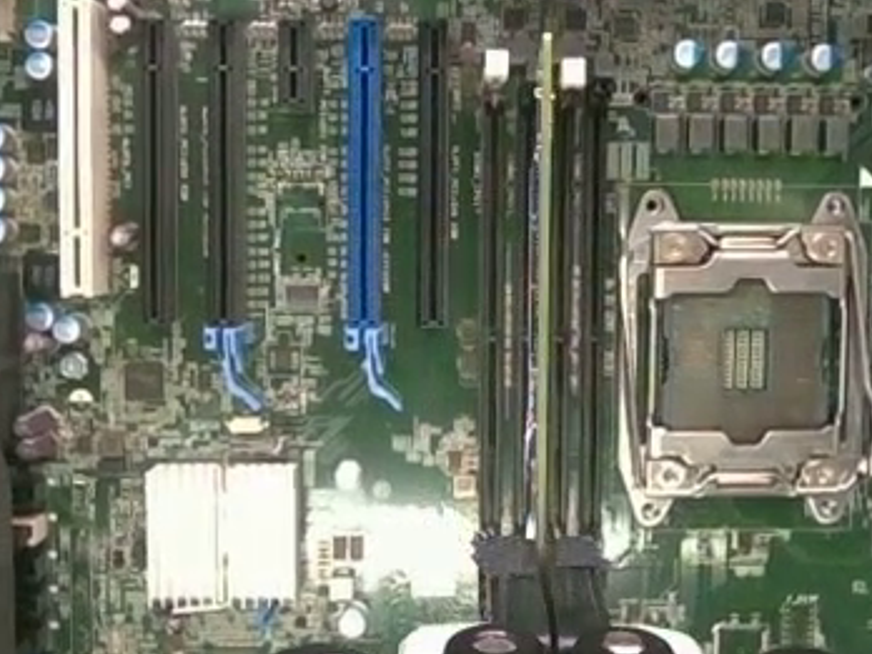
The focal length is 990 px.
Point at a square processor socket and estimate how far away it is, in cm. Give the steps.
Location: (745, 342)
Edges: (747, 224), (747, 494)
Size in the image = 494 - 224 = 270 px
Actual size ≈ 8.3 cm
Depth = focal length × actual size / size in the image = 990 × 8.3 / 270 = 30.4 cm
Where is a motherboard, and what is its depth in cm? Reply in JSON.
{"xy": [439, 221], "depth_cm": 29.7}
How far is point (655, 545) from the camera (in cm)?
30.6
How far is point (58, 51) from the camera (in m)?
0.28
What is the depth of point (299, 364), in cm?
29.9
